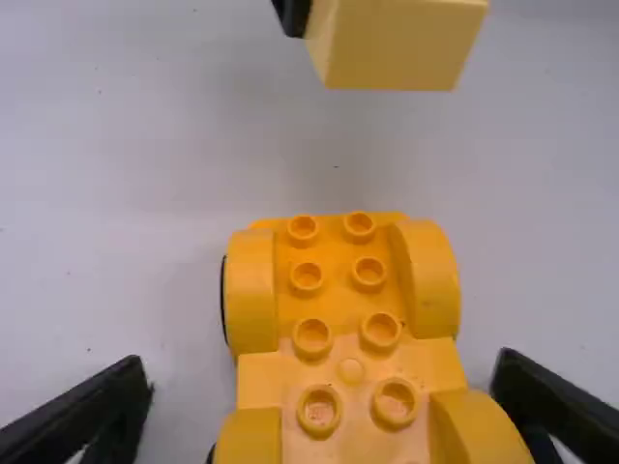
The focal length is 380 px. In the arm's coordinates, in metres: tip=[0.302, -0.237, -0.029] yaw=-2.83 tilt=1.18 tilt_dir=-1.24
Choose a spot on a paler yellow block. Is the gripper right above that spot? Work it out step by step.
Paler yellow block: at (366, 43)
Going straight down, the gripper lands at: (319, 372)
Gap right in the image ≈ 0.012 m
Gap up in the image ≈ 0.043 m
Image right, in the arm's axes = (cos(yaw), sin(yaw)) = (cos(-2.83), sin(-2.83)) = (-0.952, -0.307)
Image up, in the arm's axes = (-sin(yaw), cos(yaw)) = (0.307, -0.952)
Move = gap right · image right + gap up · image up = 0.012 · (-0.952, -0.307) + 0.043 · (0.307, -0.952) = (0.002, -0.045) m
New position = tip + move = (0.302, -0.237) + (0.002, -0.045) = (0.304, -0.282) m
Length of the move = √(0.002² + (-0.045)²) = 0.045 m
Lined up (within 0.02 m)? 0.045 ≥ 0.02, so no
